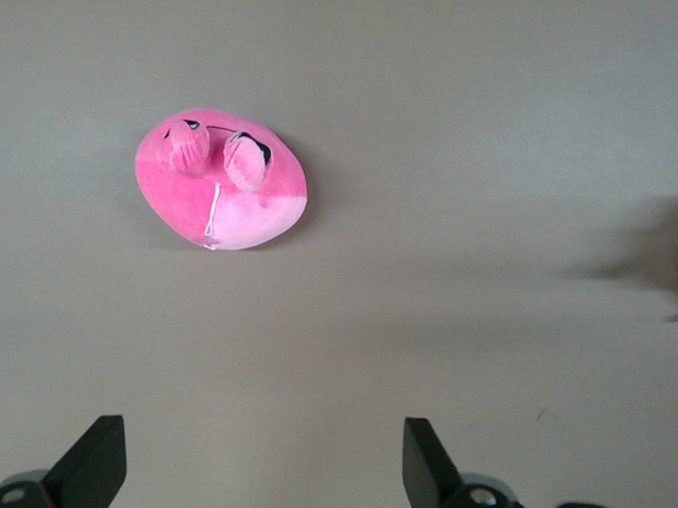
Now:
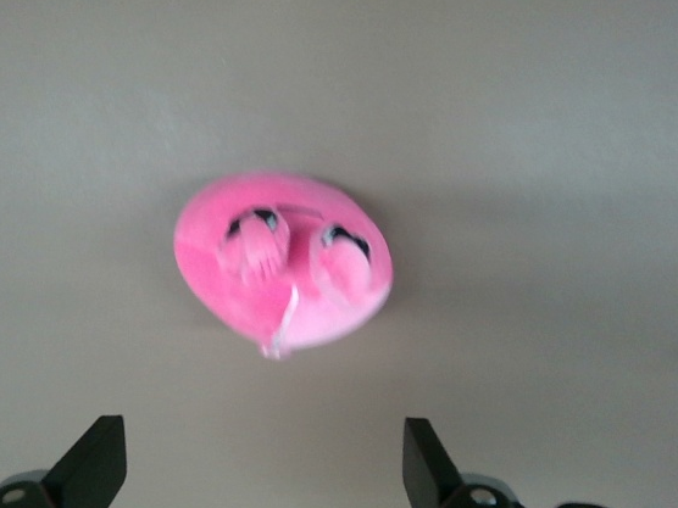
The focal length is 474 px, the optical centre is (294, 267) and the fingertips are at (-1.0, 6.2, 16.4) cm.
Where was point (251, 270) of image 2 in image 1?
[175, 154]
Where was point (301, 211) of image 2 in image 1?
[224, 128]
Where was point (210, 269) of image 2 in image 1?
[158, 178]
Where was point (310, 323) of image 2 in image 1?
[230, 213]
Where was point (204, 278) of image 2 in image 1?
[155, 188]
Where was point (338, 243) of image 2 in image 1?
[241, 140]
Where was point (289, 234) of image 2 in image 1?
[210, 141]
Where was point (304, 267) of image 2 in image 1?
[221, 165]
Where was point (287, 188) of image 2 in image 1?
[216, 115]
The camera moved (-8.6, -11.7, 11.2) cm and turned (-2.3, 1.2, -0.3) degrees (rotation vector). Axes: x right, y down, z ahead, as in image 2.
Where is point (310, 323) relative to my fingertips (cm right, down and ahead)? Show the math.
Same point in image 1: (230, 213)
Lens distortion: small
Corrected for the turn = (230, 213) rotated by (2.3, -1.2, 0.3) degrees = (220, 193)
Shift in y = 193 − 323 = -130 px
Pixels from centre = 193 − 267 = -74 px
Depth = (focal length × move down − pixels from centre × move ahead) ÷ shift = (474 × (-11.7) − (-74) × 11.2) ÷ (-130) = (-5545.8 − (-828.8)) ÷ (-130) = -4717 ÷ (-130) = 36.3 cm
Right of the camera = (x − centre x) × depth ÷ focal length = (310 − 294) × 36.3 ÷ 474 = 1.2 cm
Down from the camera = (y − centre y) × depth ÷ focal length = (323 − 267) × 36.3 ÷ 474 = 4.3 cm
From the fingertips = (right, down, depth) − fingertips = (1.2, 4.3, 36.3) − (-1.0, 6.2, 16.4) = (2.2, -1.9, 19.9) cm
Between the fingers? no
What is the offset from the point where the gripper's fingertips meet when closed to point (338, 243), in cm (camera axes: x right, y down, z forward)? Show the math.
Same point in image 1: (241, 140)
Lens distortion: small
Corrected for the turn = (241, 140) rotated by (2.3, -1.2, 0.3) degrees = (231, 119)
Shift in y = 119 − 243 = -124 px
Pixels from centre = 119 − 267 = -148 px
Depth = (focal length × move down − pixels from centre × move ahead) ÷ shift = (474 × (-11.7) − (-148) × 11.2) ÷ (-124) = (-5545.8 − (-1657.6)) ÷ (-124) = -3888.2 ÷ (-124) = 31.4 cm
Right of the camera = (x − centre x) × depth ÷ focal length = (338 − 294) × 31.4 ÷ 474 = 2.9 cm
Down from the camera = (y − centre y) × depth ÷ focal length = (243 − 267) × 31.4 ÷ 474 = -1.6 cm
From the fingertips = (right, down, depth) − fingertips = (2.9, -1.6, 31.4) − (-1.0, 6.2, 16.4) = (3.9, -7.8, 15.0) cm
Between the fingers? no
